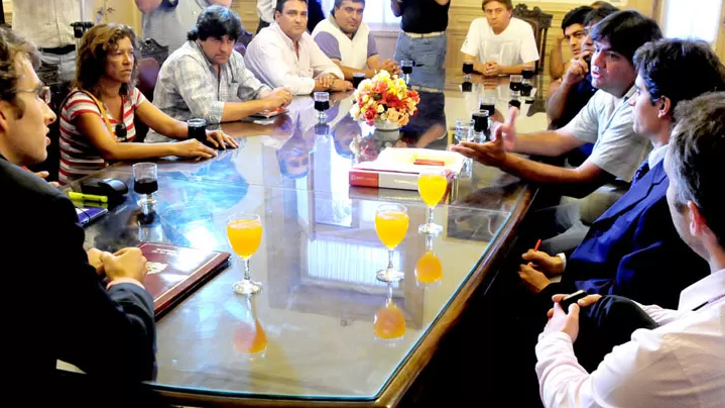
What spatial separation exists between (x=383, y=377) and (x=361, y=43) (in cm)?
387

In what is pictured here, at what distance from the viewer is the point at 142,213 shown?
1.89 meters

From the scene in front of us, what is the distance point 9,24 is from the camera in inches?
198

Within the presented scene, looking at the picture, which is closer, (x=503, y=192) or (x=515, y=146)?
(x=503, y=192)

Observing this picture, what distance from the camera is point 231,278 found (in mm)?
1519

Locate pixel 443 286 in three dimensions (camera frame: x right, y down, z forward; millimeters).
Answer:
(166, 169, 1496)

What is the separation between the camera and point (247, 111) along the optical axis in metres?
3.12

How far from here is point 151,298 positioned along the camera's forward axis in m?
1.34

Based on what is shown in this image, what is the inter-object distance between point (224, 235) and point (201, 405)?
679 mm

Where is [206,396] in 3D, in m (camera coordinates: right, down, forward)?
(-0.24, 0.30, 1.12)

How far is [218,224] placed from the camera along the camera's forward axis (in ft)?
5.99

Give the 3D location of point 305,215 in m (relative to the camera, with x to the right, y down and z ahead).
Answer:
(-0.15, 0.03, 1.91)

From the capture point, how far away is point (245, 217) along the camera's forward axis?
1.52m

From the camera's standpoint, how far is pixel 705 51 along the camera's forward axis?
184 centimetres

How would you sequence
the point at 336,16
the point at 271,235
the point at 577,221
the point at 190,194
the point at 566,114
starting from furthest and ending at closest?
the point at 336,16, the point at 566,114, the point at 577,221, the point at 190,194, the point at 271,235

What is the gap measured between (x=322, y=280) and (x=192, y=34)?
210cm

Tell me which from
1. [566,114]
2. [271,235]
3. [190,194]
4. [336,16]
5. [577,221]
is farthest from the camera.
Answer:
[336,16]

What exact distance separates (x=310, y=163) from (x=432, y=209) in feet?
2.18

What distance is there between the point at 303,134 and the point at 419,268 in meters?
1.40

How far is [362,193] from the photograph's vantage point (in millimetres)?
2115

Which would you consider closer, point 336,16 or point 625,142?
point 625,142

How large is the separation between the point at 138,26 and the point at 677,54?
19.8ft

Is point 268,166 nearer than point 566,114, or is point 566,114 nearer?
point 268,166
